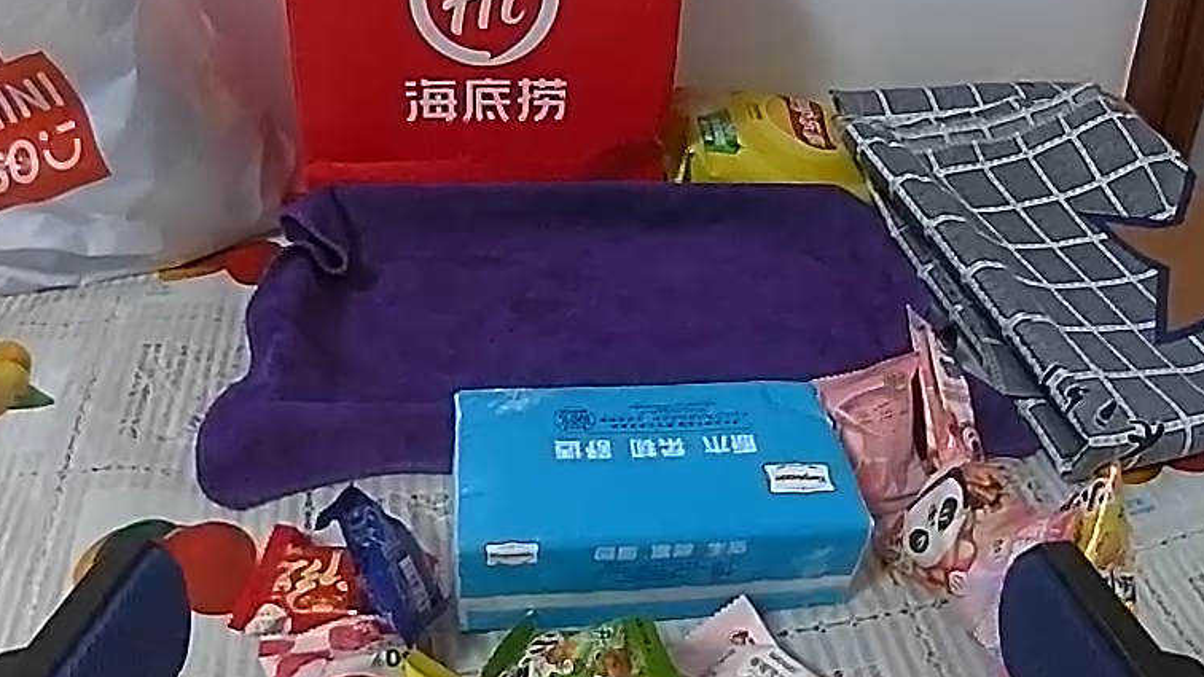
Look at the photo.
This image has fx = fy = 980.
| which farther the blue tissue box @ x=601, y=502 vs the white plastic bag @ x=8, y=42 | white plastic bag |
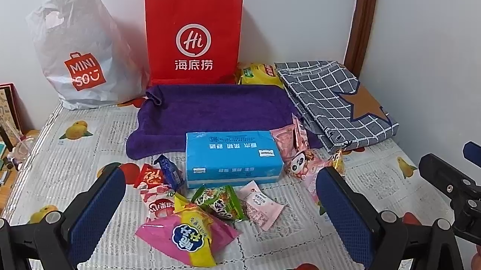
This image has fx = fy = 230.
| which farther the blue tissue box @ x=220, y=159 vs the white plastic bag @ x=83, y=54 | white plastic bag |
